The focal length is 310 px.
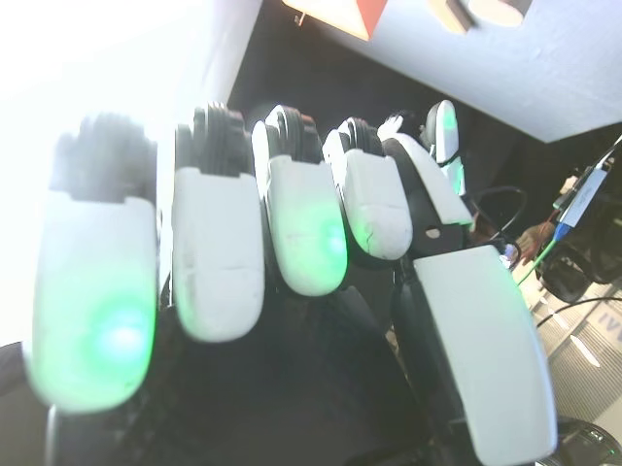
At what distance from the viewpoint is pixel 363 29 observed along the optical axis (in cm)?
26.0
